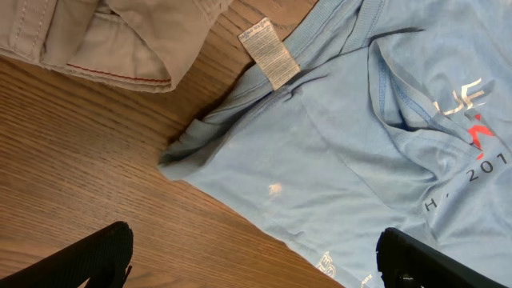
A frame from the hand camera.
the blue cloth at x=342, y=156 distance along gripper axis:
142 millimeters
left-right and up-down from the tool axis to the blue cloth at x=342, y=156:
80 millimeters right, 44 millimeters down
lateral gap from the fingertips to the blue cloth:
80 millimeters right
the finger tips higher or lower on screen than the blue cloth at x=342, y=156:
lower
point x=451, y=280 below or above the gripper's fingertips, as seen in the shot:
below
